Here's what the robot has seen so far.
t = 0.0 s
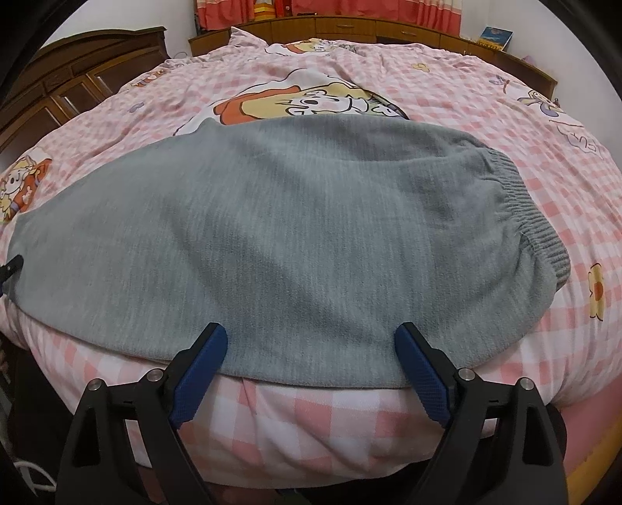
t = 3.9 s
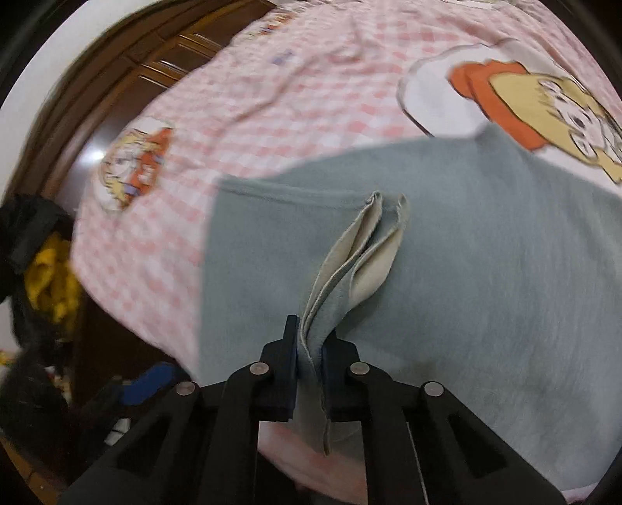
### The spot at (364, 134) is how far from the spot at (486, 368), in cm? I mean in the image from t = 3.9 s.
18.3 cm

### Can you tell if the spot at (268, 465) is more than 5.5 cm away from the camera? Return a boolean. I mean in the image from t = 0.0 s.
True

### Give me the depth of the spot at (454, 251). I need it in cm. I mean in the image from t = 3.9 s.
10.4 cm

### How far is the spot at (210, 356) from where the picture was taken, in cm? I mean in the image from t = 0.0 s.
8.7 cm

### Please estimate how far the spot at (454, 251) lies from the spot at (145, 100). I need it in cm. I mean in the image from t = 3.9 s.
99.8 cm

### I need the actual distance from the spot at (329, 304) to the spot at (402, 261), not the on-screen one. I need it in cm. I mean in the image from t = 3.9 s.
4.4 cm

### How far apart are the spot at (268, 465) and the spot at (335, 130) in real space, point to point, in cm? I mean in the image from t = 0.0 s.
20.5 cm

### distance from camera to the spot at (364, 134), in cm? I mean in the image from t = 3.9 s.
17.3 cm

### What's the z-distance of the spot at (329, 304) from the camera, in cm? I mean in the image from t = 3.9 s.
10.7 cm

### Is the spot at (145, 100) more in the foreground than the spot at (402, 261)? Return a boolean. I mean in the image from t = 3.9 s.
False

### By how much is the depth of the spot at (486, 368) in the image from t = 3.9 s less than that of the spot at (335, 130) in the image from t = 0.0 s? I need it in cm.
6.8 cm

